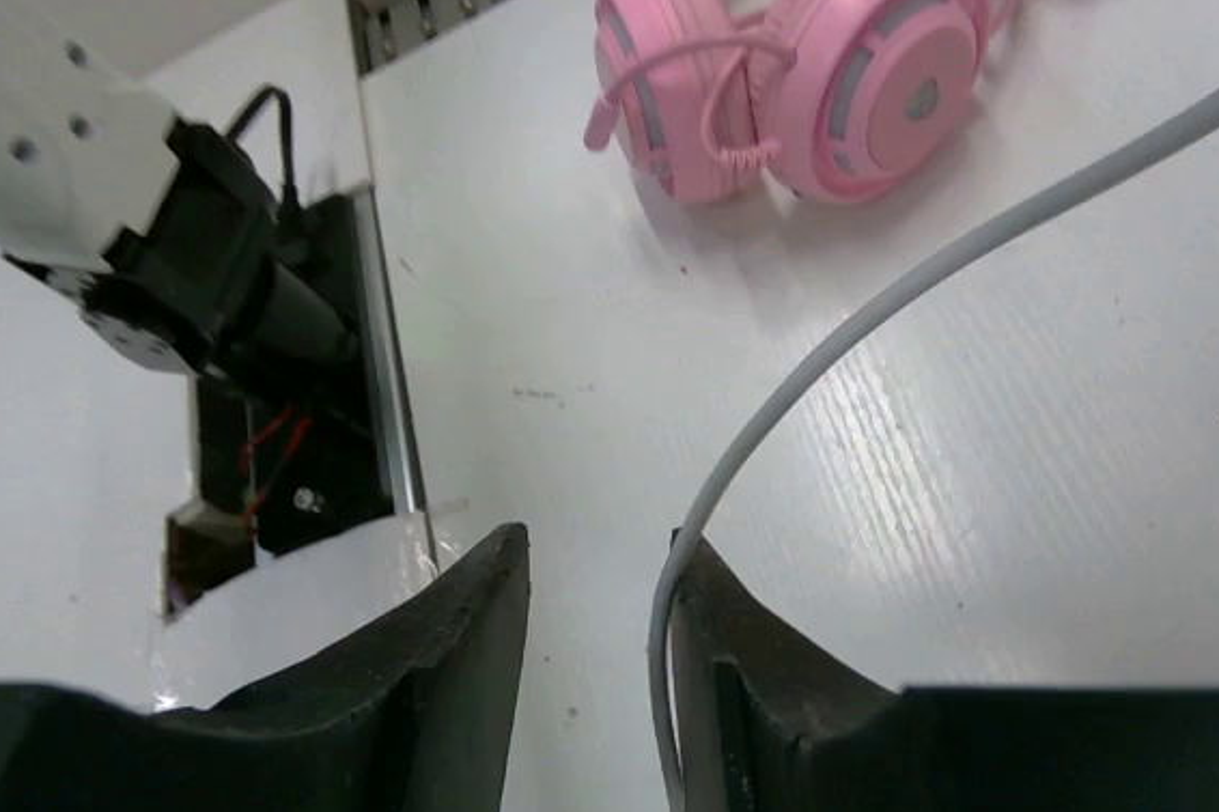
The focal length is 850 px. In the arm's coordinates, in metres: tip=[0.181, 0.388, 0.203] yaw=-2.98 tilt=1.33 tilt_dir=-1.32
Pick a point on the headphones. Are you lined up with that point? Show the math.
Headphones: at (832, 89)
Where the gripper would land, going straight down: (783, 698)
Offset right in the image ≈ 0.048 m
Offset up in the image ≈ 0.194 m
Image right, in the arm's axes = (cos(yaw), sin(yaw)) = (cos(-2.98), sin(-2.98)) = (-0.987, -0.161)
Image up, in the arm's axes = (-sin(yaw), cos(yaw)) = (0.161, -0.987)
Move = offset right × image right + offset up × image up = 0.048 × (-0.987, -0.161) + 0.194 × (0.161, -0.987) = (-0.016, -0.199) m
Target = tip + move = (0.181, 0.388) + (-0.016, -0.199) = (0.165, 0.189) m
Distance to move = √((-0.016)² + (-0.199)²) = 0.200 m
Lined up (within 0.02 m)? 0.200 ≥ 0.02, so no
